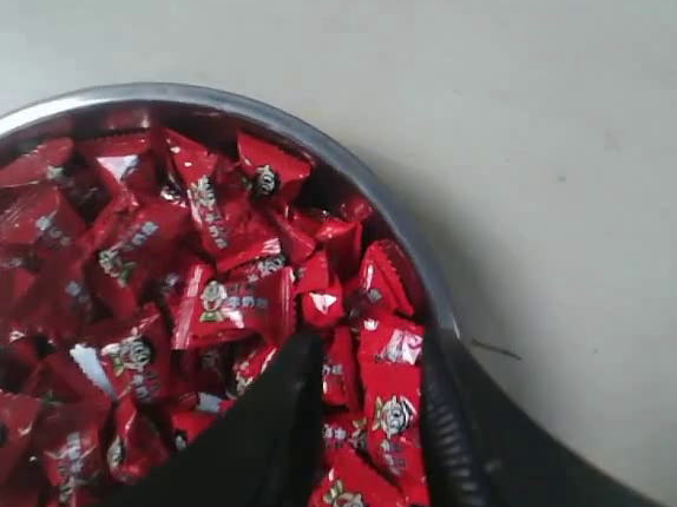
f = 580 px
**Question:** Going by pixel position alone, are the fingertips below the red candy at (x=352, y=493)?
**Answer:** No

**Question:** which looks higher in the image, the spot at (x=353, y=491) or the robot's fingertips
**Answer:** The robot's fingertips

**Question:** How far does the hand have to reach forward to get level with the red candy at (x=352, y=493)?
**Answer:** 5.2 cm

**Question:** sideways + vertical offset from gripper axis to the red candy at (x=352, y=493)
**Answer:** Left by 0.7 cm; down by 8.6 cm

